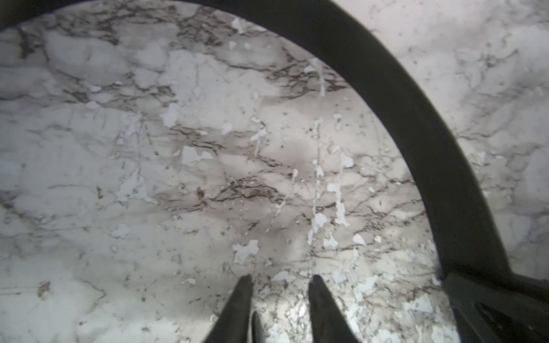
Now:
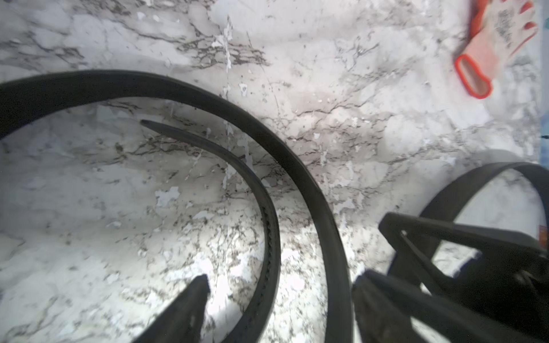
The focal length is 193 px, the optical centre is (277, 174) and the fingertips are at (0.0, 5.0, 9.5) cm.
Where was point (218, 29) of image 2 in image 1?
[312, 52]
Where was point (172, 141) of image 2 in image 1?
[255, 185]
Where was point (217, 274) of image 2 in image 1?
out of view
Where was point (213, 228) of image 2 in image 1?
[293, 294]
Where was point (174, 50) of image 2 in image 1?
[264, 79]
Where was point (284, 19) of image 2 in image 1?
[391, 31]
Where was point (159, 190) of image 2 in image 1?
[237, 243]
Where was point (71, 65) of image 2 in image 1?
[162, 103]
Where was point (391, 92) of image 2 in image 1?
[536, 114]
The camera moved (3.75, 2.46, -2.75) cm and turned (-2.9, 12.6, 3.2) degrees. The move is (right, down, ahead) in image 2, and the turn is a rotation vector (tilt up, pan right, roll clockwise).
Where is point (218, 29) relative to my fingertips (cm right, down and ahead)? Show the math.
Same point in image 1: (312, 52)
Lens distortion: small
With the camera's turn undone = (312, 52) rotated by (2.9, -12.6, -3.2) degrees = (262, 39)
Parallax in x = 262 − 218 = 44 px
Pixels from centre = 262 − 277 = -15 px
Depth = (focal length × move right − pixels from centre × move ahead) / parallax = (193 × 3.75 − (-15) × (-2.75)) / 44 = (723.75 − 41.25) / 44 = 682.5 / 44 = 15.5 cm
Right of the camera ≈ -4.8 cm
Down from the camera ≈ -11.0 cm
From the fingertips = (right, down, depth) − fingertips = (-4.8, -11.0, 15.5) − (0.0, 5.0, 9.5) = (-4.8, -16.0, 6.0) cm
If I closed now, would that point be between the fingertips? no
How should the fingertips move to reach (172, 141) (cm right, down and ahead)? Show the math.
Same point in image 1: (255, 185)
Lens distortion: small
With the camera's turn undone = (255, 185) rotated by (2.9, -12.6, -3.2) degrees = (211, 178)
Parallax in x = 211 − 172 = 39 px
Pixels from centre = 211 − 277 = -66 px
Depth = (focal length × move right − pixels from centre × move ahead) / parallax = (193 × 3.75 − (-66) × (-2.75)) / 39 = (723.75 − 181.5) / 39 = 542.25 / 39 = 13.9 cm
Right of the camera = (x − centre x) × depth / focal length = (172 − 277) × 13.9 / 193 = -7.6 cm
Down from the camera = (y − centre y) × depth / focal length = (141 − 174) × 13.9 / 193 = -2.4 cm
From the fingertips = (right, down, depth) − fingertips = (-7.6, -2.4, 13.9) − (0.0, 5.0, 9.5) = (-7.6, -7.4, 4.4) cm
If I closed now, would that point be between the fingertips? no
